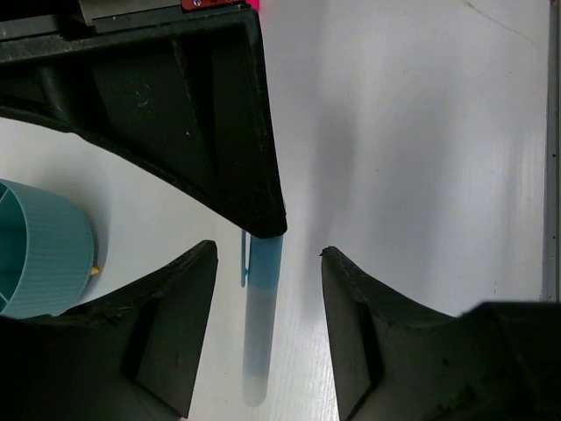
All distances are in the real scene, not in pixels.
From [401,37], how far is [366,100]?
72 mm

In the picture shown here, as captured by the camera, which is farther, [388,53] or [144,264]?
[144,264]

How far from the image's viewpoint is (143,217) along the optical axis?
379mm

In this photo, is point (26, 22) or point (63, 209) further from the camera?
point (63, 209)

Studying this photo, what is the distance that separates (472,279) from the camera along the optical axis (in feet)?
0.945

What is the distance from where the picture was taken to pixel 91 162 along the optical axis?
410 mm

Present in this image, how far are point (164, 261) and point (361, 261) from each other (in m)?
0.203

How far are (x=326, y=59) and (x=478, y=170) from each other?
0.183m

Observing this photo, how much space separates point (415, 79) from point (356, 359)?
1.039 feet

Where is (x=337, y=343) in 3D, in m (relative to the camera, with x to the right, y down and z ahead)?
(0.018, 0.040, 0.106)

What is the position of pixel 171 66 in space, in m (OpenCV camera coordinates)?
(-0.035, -0.047, 0.108)

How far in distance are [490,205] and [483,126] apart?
0.072 meters

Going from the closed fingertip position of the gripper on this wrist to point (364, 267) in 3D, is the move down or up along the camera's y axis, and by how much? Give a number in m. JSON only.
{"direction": "down", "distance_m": 0.032}

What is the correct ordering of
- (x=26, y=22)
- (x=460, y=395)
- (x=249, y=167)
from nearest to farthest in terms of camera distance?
(x=460, y=395), (x=26, y=22), (x=249, y=167)

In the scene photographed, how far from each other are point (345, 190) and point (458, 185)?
0.098m

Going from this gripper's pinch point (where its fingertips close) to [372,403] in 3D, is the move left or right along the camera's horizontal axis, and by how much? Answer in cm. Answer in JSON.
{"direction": "right", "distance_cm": 2.5}

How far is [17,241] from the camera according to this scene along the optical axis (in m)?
0.328

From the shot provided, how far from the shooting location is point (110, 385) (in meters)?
0.063

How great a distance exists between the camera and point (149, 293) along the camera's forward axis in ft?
0.291

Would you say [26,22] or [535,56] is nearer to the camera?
[26,22]

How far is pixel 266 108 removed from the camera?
116 mm

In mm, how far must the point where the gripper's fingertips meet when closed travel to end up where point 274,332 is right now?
198

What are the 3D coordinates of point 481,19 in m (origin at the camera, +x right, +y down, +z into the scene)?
(0.189, -0.182, 0.319)

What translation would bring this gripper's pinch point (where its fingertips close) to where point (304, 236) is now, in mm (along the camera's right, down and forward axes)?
(29, 5, 181)

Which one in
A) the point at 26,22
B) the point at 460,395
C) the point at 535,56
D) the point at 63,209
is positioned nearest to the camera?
the point at 460,395

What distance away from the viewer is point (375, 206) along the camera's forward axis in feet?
1.043

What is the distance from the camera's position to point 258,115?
0.118 meters
